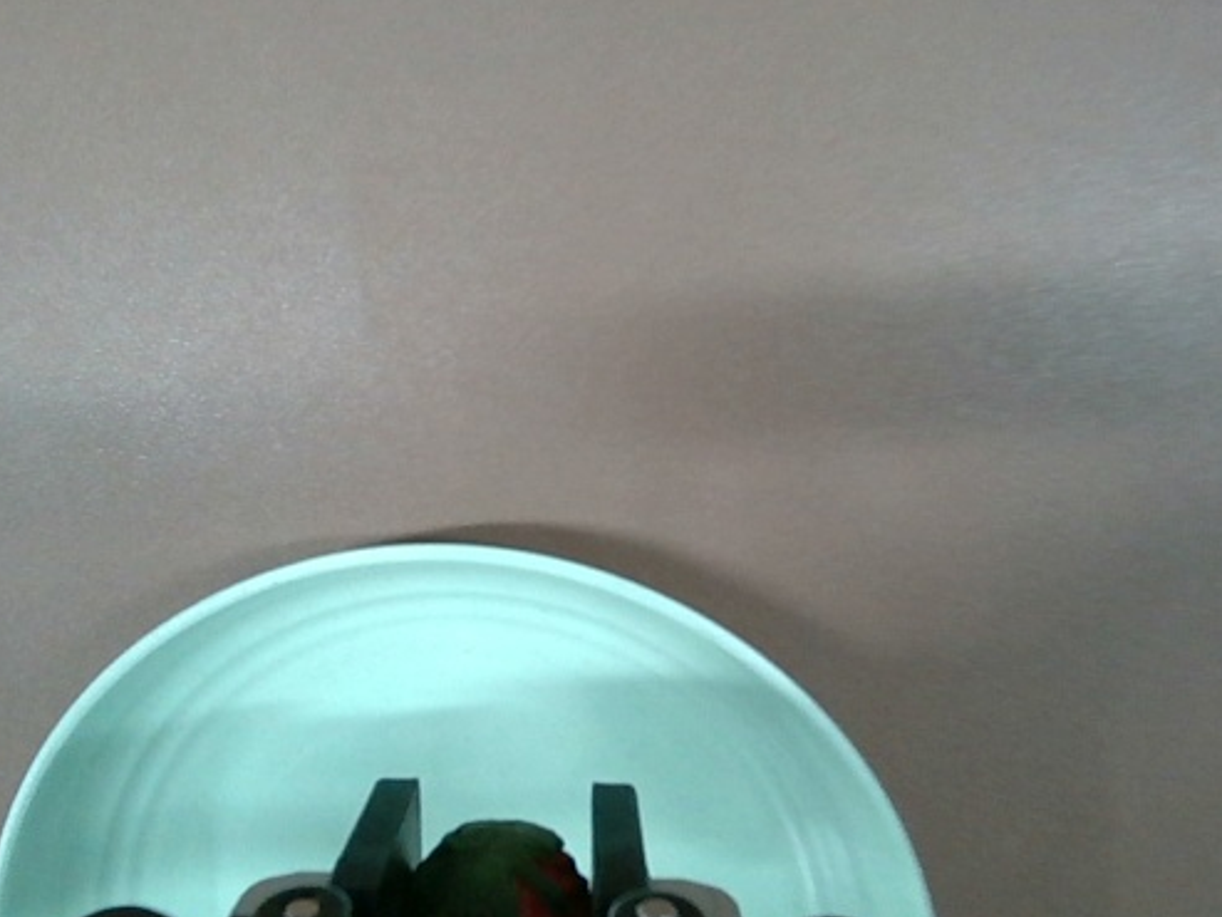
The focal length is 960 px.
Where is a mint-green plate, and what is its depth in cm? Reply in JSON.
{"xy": [509, 680], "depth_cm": 20.7}
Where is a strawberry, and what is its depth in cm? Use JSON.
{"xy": [496, 908], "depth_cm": 13.2}
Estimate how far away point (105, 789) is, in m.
0.21
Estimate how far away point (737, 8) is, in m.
0.19
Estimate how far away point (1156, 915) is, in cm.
21.4
